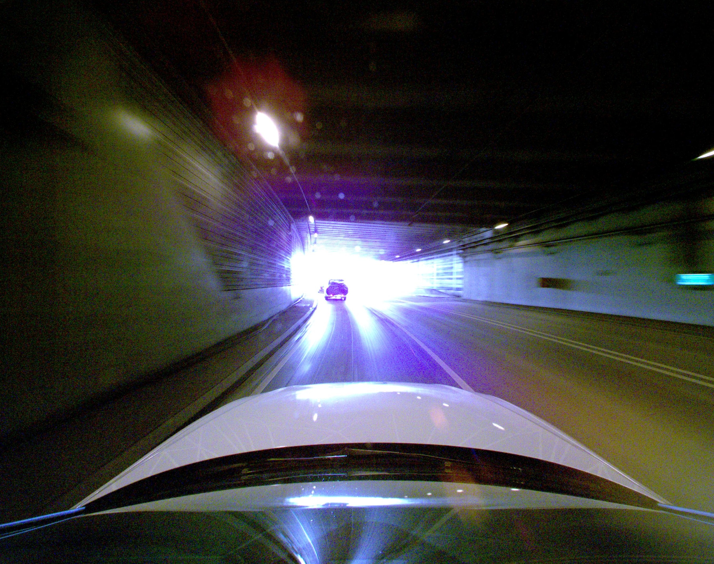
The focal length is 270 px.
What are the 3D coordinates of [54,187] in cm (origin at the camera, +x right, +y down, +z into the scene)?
(-324, -97, 282)

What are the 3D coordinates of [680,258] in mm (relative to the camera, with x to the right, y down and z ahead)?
(9933, -686, 8322)

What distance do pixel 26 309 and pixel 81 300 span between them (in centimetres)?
51

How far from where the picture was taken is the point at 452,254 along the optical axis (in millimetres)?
26300

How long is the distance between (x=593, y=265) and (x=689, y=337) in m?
5.57

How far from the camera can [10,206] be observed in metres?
2.47

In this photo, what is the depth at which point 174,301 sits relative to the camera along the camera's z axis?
4.74 m

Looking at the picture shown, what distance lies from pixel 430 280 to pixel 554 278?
17935 mm

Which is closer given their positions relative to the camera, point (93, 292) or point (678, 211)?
point (93, 292)

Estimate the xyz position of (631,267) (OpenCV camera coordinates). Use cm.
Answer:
(983, -47, 975)

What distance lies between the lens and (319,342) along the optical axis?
263 inches

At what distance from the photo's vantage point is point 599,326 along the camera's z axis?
8.03 metres

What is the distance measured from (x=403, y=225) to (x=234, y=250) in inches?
501

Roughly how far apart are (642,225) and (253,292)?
13580mm

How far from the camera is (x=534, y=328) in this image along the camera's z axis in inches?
314

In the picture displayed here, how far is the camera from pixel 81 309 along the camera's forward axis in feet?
10.2

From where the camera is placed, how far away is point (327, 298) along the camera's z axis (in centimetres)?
2248

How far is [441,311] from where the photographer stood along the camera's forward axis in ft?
42.4

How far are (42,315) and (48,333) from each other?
205mm

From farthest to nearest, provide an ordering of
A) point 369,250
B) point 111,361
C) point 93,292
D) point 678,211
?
point 369,250 → point 678,211 → point 111,361 → point 93,292

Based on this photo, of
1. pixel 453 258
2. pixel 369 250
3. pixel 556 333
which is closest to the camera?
pixel 556 333

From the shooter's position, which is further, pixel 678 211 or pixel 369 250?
pixel 369 250

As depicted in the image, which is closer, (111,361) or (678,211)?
(111,361)
